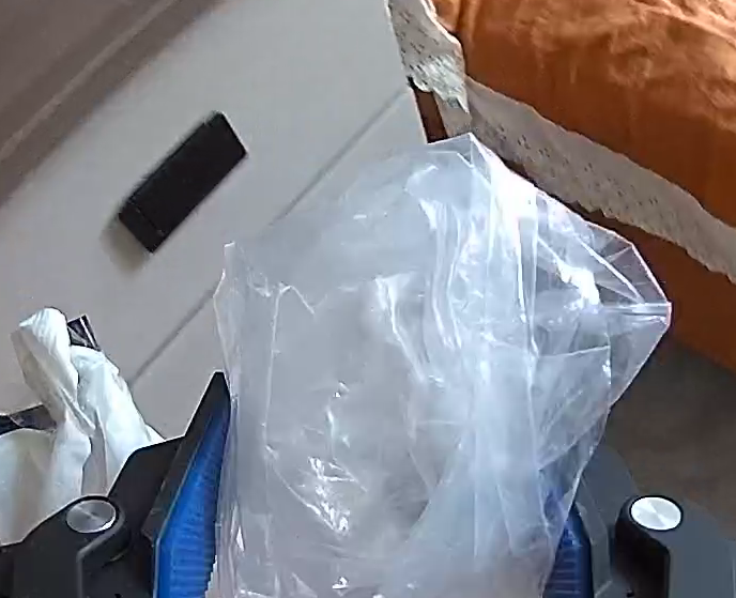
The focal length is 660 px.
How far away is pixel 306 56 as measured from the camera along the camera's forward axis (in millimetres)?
341

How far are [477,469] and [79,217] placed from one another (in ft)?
0.839

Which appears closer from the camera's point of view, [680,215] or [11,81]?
[11,81]

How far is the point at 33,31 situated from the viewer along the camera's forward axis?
0.880 ft

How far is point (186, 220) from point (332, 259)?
0.252m

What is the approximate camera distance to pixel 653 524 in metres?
0.077

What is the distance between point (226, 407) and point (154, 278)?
250mm

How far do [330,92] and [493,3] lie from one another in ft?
1.034

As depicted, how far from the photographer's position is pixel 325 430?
3.70 inches

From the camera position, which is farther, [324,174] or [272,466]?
[324,174]

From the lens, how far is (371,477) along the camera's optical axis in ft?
0.294

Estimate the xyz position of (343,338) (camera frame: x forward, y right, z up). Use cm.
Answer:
(9.7, -0.4, -0.6)

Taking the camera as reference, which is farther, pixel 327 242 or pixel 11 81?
pixel 11 81

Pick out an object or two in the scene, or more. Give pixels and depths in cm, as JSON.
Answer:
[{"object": "bedside cabinet", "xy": [34, 128], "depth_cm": 22.7}]

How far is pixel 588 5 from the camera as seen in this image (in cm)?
55.1

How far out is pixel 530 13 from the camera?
1.882 ft

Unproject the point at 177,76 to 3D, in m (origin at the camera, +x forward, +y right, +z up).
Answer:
(0.285, -0.090, 0.102)

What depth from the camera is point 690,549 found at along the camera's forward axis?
73 millimetres
